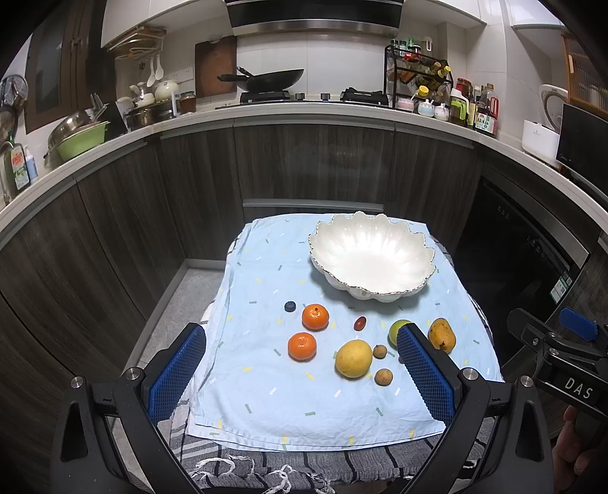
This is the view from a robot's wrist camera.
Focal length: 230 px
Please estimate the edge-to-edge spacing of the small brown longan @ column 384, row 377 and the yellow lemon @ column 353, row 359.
0.7 in
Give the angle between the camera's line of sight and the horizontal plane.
37 degrees
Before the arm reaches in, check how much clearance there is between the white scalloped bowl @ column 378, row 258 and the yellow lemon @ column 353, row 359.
3.4 in
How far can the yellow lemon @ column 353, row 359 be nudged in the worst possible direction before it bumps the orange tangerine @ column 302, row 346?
1.5 in
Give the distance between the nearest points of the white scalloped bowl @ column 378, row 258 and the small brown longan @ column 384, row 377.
4.8 in
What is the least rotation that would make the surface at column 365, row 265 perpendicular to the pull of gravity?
2 degrees
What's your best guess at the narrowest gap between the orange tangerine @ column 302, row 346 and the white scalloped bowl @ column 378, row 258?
3.9 in
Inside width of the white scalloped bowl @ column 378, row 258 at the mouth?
10.4 in
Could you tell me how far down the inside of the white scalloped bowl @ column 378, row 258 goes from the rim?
2.3 in
